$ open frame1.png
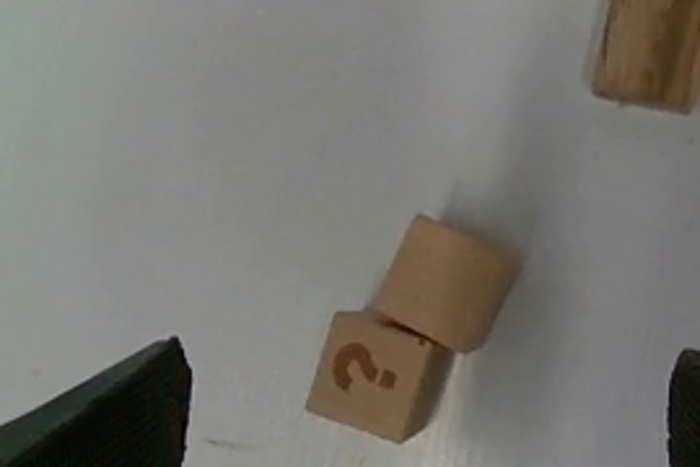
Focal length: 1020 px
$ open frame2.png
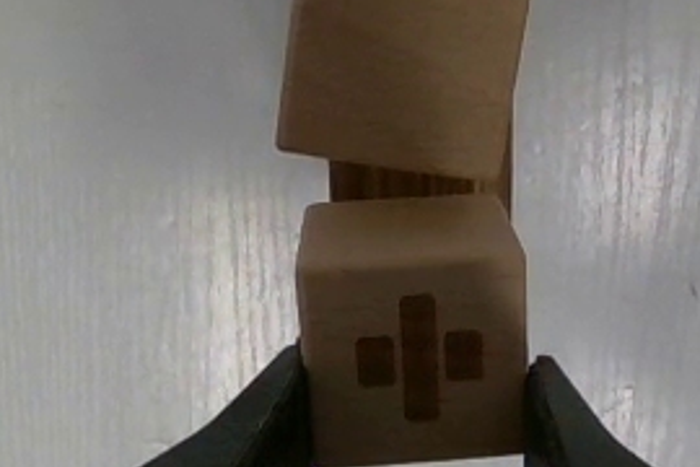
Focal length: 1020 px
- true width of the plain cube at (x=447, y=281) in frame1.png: 0.034 meters
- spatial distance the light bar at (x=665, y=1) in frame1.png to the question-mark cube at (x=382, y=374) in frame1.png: 0.133 meters
